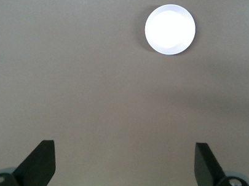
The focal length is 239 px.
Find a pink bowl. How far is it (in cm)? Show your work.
Position in the image: (169, 29)
Edge pixels: (144, 29), (195, 29)
Span in pixels = 195 − 144 = 51 px
True span ≈ 12.5 cm
Distance from the camera = focal length × true span / span in pixels = 239 × 12.5 / 51 = 58.6 cm
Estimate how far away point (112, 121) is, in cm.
66.5
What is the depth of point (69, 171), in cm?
69.8
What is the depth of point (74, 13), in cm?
62.1
